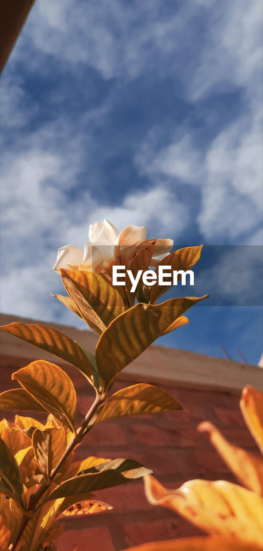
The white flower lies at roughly 0.31 m from the camera.
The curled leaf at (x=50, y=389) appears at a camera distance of 0.28 m.
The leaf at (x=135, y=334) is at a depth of 0.25 m.
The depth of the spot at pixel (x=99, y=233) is 0.32 m.
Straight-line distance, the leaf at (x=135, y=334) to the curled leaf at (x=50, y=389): 0.07 m.
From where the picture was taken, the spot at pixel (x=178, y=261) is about 0.30 m away.
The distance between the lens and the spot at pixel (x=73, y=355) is 0.28 m.
